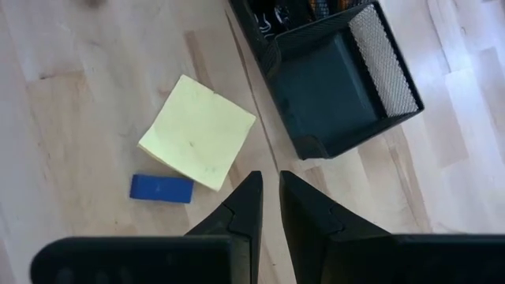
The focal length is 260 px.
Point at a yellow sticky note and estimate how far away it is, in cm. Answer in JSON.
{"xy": [193, 139], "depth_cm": 22.3}
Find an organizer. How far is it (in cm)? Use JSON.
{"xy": [335, 72], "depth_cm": 25.7}
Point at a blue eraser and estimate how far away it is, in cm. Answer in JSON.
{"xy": [158, 188], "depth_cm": 21.0}
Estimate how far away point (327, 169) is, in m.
0.251
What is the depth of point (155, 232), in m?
0.214
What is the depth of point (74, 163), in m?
0.205
